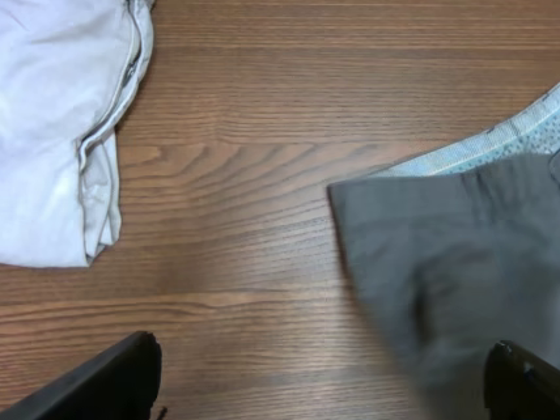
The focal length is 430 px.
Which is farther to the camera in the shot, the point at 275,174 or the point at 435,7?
the point at 435,7

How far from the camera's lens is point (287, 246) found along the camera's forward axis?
1.190ft

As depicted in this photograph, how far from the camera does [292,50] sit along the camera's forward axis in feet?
1.259

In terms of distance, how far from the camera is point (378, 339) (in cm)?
35.7

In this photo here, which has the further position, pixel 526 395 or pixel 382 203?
pixel 382 203

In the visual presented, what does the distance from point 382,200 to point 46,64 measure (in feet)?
0.921

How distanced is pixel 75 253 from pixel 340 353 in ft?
0.714

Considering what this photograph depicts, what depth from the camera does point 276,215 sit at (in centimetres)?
36.5

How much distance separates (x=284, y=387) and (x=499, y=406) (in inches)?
11.31

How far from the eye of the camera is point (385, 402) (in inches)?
13.82

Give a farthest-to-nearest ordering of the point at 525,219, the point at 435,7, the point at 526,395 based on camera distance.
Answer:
the point at 435,7
the point at 525,219
the point at 526,395

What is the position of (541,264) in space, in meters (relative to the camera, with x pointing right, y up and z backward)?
(0.237, -0.050, -0.361)

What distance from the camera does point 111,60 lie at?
327 mm

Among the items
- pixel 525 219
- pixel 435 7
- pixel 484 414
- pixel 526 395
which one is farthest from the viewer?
pixel 435 7

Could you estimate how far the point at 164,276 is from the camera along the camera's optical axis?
0.355 metres

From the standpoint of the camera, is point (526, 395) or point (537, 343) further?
point (537, 343)

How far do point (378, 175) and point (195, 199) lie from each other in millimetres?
160

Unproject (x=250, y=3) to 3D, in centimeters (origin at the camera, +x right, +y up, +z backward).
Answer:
(-2.6, 18.8, -38.7)

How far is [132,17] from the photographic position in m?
0.333

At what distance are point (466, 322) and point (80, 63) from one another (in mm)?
368

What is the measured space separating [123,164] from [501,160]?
0.334 m

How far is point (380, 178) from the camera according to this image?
373 millimetres

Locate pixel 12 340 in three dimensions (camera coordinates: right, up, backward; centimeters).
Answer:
(-20.1, -9.9, -34.5)
